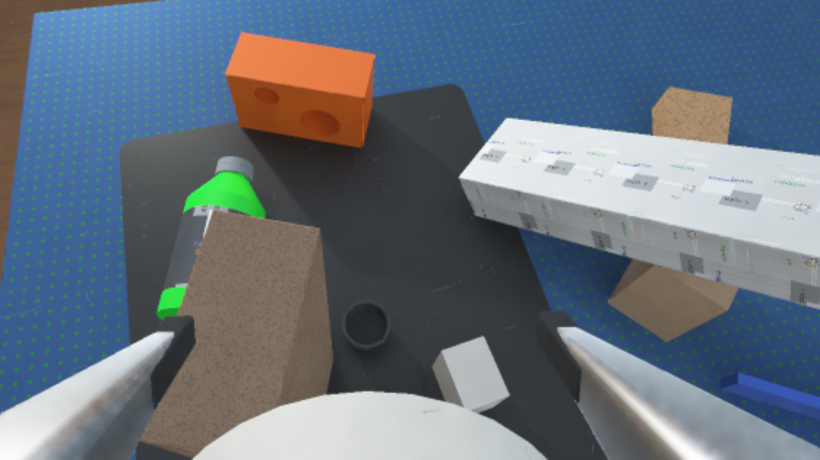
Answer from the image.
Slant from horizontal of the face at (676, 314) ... 90°
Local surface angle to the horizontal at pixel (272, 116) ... 90°
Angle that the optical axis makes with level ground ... 65°
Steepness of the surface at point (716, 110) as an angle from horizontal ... 20°
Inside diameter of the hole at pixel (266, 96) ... 2.2 cm
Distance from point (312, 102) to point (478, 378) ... 25.4 cm
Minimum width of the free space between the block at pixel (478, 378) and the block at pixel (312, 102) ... 20.4 cm
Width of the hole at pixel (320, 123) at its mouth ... 3.7 cm
